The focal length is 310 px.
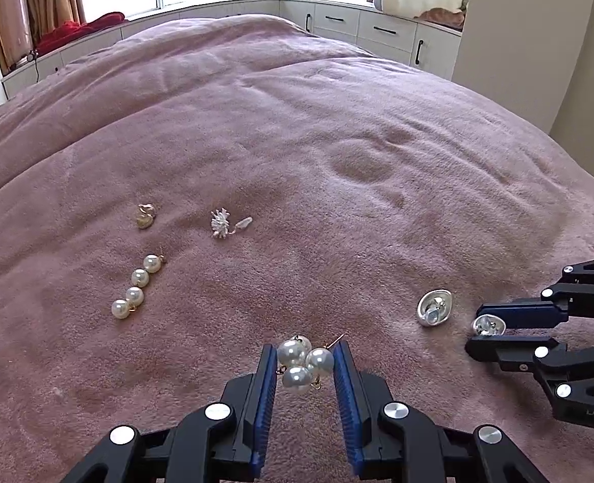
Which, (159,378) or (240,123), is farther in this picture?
(240,123)

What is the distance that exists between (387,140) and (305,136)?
0.260ft

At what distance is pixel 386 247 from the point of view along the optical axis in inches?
7.81

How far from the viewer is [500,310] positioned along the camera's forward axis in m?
0.16

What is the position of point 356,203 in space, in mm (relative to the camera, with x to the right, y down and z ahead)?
(44, -29, 230)

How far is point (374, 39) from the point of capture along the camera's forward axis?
53.17 inches

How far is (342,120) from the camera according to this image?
12.47 inches

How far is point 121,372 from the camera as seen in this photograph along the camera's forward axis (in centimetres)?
13.7

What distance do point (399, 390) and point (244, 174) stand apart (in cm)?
19.8

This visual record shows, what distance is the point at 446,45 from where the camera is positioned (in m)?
1.06

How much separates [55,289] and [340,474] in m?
0.21

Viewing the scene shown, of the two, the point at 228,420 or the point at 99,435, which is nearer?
the point at 228,420

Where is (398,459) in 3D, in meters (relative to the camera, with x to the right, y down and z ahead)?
(0.025, 0.052, 0.060)

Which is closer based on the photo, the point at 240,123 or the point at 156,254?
the point at 156,254

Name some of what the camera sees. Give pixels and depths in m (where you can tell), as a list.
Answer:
- pink bedspread (298, 151): 0.276 m
- gold earring (145, 215): 0.219 m
- bunched pearl earring (302, 364): 0.112 m
- silver flower earring (225, 221): 0.213 m
- straight pearl strand earring (137, 288)

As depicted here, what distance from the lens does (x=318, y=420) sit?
0.416 feet

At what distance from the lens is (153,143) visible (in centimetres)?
29.5

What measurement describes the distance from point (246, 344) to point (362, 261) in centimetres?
8.6
